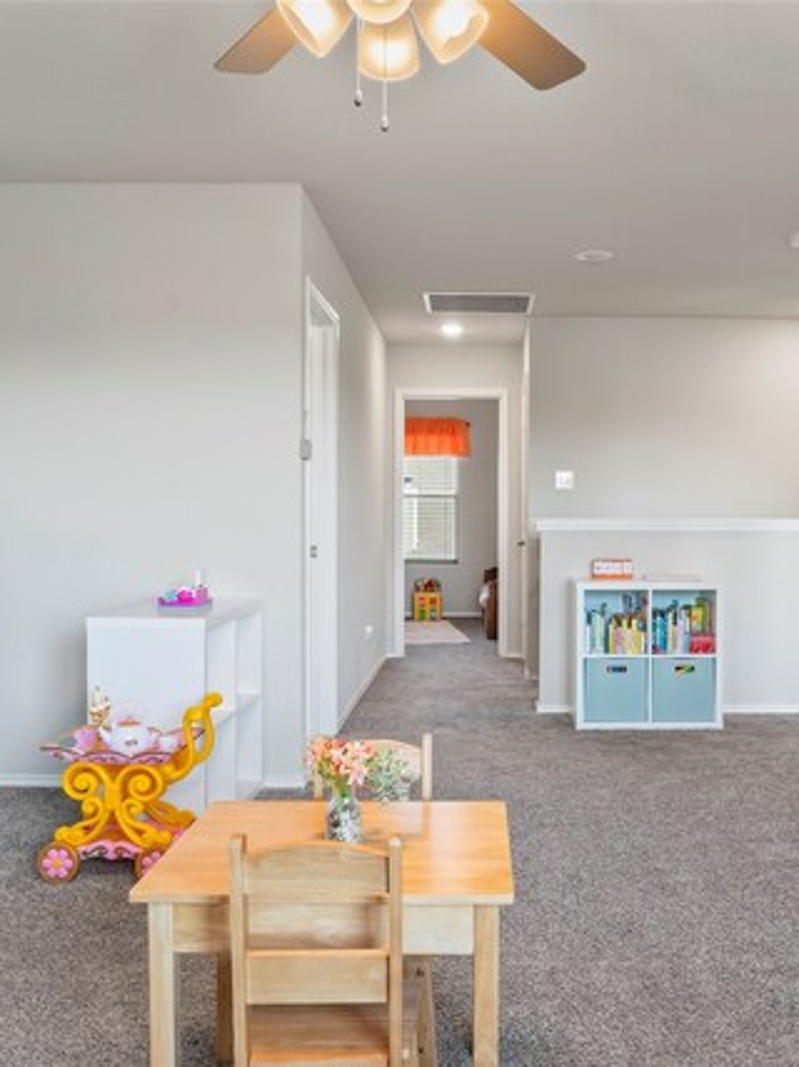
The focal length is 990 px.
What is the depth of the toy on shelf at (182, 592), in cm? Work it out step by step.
Endpoints: (156, 602), (204, 573)
True size ≈ 22.5 cm
Apparent size = sqrt((204 - 156)^2 + (602 - 573)^2) = 56 px
Depth = focal length * true size / apparent size = 990 * 22.5 / 56 = 397.8 cm
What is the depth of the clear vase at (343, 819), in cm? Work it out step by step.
Endpoints: (343, 789), (343, 843)
True size ≈ 10.2 cm
Apparent size = 843 - 789 = 54 px
Depth = focal length * true size / apparent size = 990 * 10.2 / 54 = 187.0 cm
